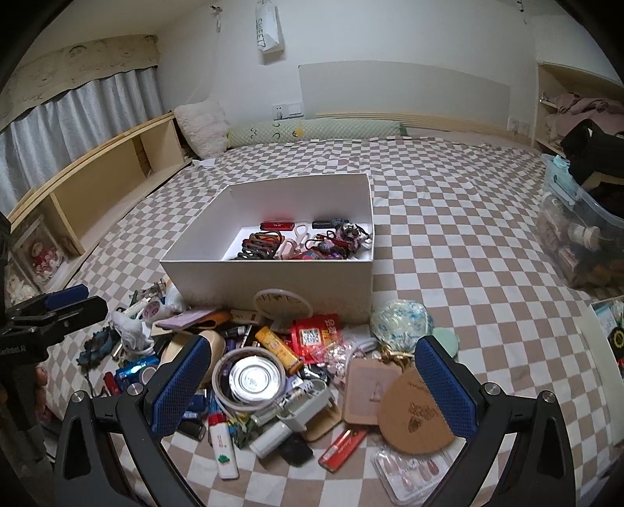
### What margin of depth does the white box at 272,280 have over the round tin at 253,380? Roughly is fine.
5 centimeters

### Report the point-to-point distance between the red packet at 315,333 and the point at 419,415. Roughly is fine.
17 centimeters

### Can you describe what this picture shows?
A two-jawed gripper is held over a bed where a jumble of small household items lies in front of an open box that has some things sorted inside.

### From where this photo was taken, how far away is the spot at pixel 237,305? Roughly is fine.
34 centimeters

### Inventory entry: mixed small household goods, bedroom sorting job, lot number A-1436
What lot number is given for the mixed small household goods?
The lot number is A-1436.

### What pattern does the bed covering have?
It has a checked pattern of light and brownish squares.

### Which one is farther, camera-wise: the red packet at 315,333 or the point at 419,415?
the red packet

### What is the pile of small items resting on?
The pile is resting on the bed, in front of the open white box.

